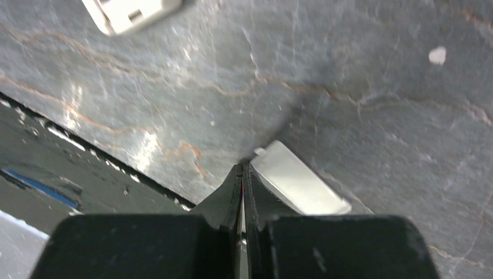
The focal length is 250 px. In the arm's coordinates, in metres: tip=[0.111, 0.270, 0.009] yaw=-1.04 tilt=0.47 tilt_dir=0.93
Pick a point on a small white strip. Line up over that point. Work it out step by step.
Small white strip: at (299, 186)
Spot straight below the gripper: (243, 167)
Error right in the picture: about 0.034 m
Error up in the picture: about -0.009 m
Picture right, in the arm's axes = (cos(yaw), sin(yaw)) = (cos(-1.04), sin(-1.04)) = (0.506, -0.862)
Picture up, in the arm's axes = (-sin(yaw), cos(yaw)) = (0.862, 0.506)
Move = error right * picture right + error up * picture up = 0.034 * (0.506, -0.862) + (-0.009) * (0.862, 0.506) = (0.009, -0.034) m
New position = tip + move = (0.111, 0.270) + (0.009, -0.034) = (0.120, 0.236) m
Length of the move = sqrt(0.009^2 + (-0.034)^2) = 0.035 m
Lined up to begin with (within 0.02 m)? 0.035 >= 0.02, so no
